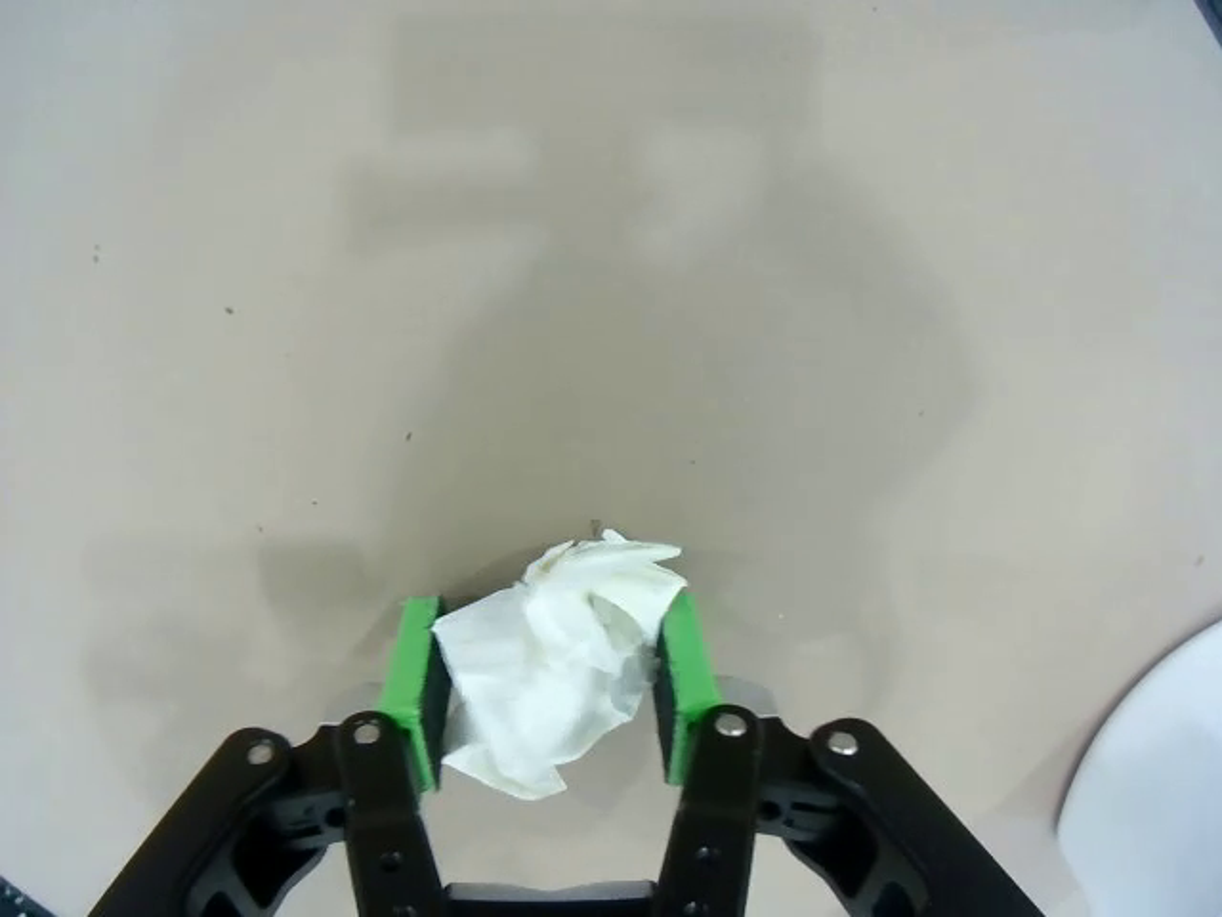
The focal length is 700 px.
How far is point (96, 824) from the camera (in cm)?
19.0
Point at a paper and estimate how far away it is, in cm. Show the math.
Location: (548, 658)
Edges: (443, 616), (644, 689)
Apparent span = √((644 - 443)² + (689 - 616)²) = 214 px
Physical span ≈ 4.2 cm
Distance = focal length · physical span / apparent span = 700 · 4.2 / 214 = 13.7 cm
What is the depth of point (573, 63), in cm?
10.6
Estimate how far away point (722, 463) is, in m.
0.140
